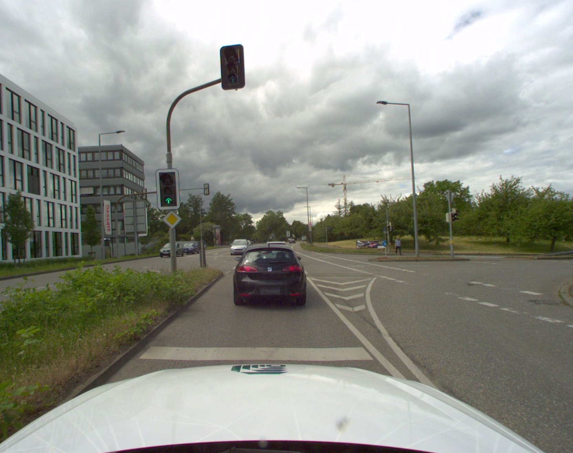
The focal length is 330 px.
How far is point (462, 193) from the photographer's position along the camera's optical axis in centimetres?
5652

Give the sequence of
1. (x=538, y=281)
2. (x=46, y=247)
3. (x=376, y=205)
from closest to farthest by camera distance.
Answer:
(x=538, y=281)
(x=46, y=247)
(x=376, y=205)

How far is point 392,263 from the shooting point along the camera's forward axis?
20418 millimetres

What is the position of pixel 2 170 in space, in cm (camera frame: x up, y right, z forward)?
(535, -2760, 2999)

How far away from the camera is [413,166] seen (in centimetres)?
2332

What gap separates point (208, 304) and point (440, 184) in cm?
5664

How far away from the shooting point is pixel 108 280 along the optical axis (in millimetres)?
6548

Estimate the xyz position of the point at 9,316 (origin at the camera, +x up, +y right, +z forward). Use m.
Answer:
(-1.21, -3.77, 4.15)

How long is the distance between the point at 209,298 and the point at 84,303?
12.0 ft

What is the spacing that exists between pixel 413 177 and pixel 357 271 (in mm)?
10321

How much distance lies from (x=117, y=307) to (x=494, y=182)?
4546cm

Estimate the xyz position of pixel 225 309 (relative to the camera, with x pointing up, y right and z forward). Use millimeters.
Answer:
(-1827, -1394, 7307)

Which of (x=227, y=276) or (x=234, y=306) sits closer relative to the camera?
(x=234, y=306)

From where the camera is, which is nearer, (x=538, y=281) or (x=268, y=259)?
(x=268, y=259)

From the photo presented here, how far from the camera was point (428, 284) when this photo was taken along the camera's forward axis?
1118 centimetres

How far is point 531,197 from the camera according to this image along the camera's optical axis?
41.6 meters

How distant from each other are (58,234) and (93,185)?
2538cm

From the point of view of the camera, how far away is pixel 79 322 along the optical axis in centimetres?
481

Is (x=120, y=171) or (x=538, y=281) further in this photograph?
(x=120, y=171)

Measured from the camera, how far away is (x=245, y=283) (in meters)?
7.20

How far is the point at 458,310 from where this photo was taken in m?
7.38

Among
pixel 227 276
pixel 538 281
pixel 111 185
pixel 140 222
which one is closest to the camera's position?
pixel 538 281

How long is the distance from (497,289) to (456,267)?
7384mm
